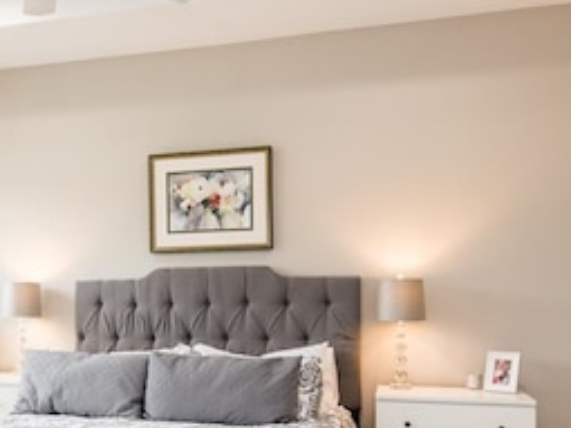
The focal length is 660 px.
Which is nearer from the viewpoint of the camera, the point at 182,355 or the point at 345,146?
the point at 182,355

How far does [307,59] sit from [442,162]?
1.01m

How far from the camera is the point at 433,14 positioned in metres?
3.98

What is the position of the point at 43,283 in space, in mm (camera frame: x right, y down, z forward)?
(-1649, 474, 4351)

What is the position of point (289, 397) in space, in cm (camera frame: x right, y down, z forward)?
(2, 84, 294)

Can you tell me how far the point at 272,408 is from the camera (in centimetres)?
289

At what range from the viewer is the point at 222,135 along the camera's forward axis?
4227mm

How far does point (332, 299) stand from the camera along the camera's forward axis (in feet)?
12.5

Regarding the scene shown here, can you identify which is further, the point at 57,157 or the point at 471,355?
the point at 57,157

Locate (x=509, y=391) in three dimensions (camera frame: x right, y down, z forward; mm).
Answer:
(1160, 934, 3467)

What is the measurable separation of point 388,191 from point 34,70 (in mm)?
2512

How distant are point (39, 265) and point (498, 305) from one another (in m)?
2.93

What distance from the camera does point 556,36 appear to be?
3917mm

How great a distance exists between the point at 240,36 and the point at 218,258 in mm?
1336

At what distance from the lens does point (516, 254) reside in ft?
12.5

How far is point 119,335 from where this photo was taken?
4.02 m

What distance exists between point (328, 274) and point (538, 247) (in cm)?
116

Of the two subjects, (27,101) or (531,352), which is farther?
(27,101)

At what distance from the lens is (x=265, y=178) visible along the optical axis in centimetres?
409

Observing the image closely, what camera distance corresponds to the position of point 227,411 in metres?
2.91

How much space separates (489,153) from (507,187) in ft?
0.70
